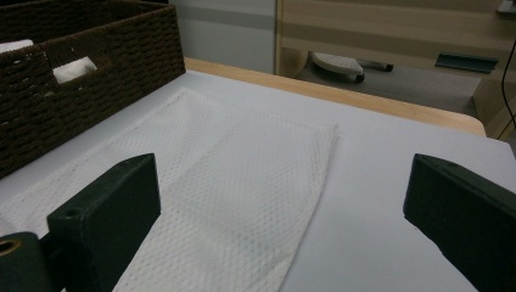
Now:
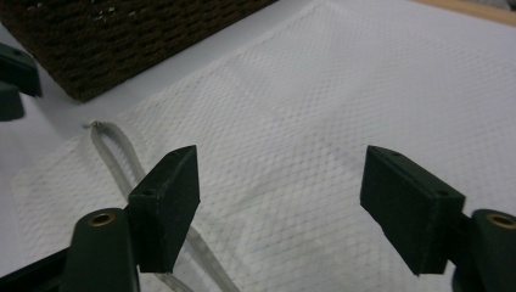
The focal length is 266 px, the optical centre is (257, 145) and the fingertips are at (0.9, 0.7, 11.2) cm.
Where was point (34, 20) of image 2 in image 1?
out of view
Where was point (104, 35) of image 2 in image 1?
out of view
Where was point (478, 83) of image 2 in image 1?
[287, 140]
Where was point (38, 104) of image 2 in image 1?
out of view
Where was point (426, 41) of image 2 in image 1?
[257, 114]
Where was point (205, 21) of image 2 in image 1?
[82, 118]
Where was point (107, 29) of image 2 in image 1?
out of view
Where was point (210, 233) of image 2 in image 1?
out of view
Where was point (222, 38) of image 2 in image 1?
[99, 129]
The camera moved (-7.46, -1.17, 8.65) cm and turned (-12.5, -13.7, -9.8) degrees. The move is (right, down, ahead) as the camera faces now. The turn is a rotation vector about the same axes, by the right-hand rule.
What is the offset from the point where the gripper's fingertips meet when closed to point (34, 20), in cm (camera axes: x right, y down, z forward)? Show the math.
Match in image 1: out of view, so can't triangulate
Estimated depth ≈ 19.3 cm
Right of the camera ≈ -16.3 cm
Down from the camera ≈ -9.2 cm
Offset = (right, down, depth) − fingertips = (-16.3, -9.2, 19.3) − (0.9, 0.7, 11.2) = (-17.2, -9.9, 8.1) cm
Would the fingertips close on that exact spot? no
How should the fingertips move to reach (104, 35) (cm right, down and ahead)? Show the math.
Match in image 1: out of view, so can't triangulate
Estimated depth ≈ 23.0 cm
Right of the camera ≈ -13.4 cm
Down from the camera ≈ -9.6 cm
Offset = (right, down, depth) − fingertips = (-13.4, -9.6, 23.0) − (0.9, 0.7, 11.2) = (-14.3, -10.3, 11.8) cm
Would the fingertips close on that exact spot? no
